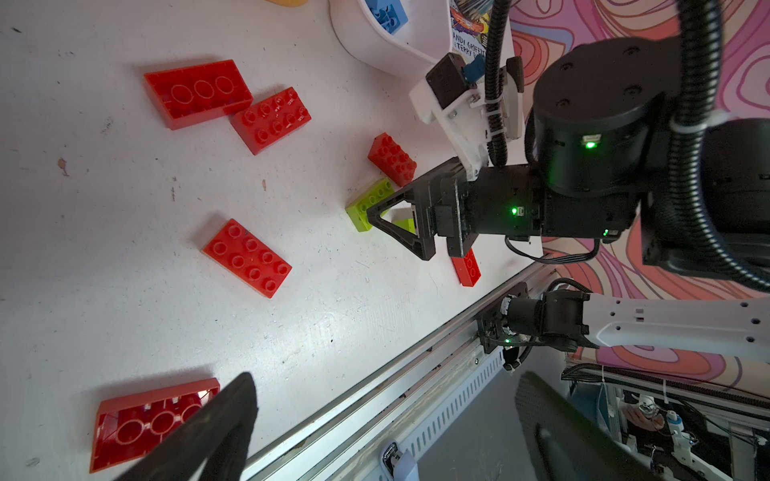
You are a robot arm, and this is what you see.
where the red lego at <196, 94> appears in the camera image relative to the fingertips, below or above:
above
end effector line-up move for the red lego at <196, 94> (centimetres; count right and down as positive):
[-14.3, -8.6]
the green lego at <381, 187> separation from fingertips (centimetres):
25.3
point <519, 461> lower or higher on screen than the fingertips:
lower
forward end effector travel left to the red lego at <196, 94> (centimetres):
16.9
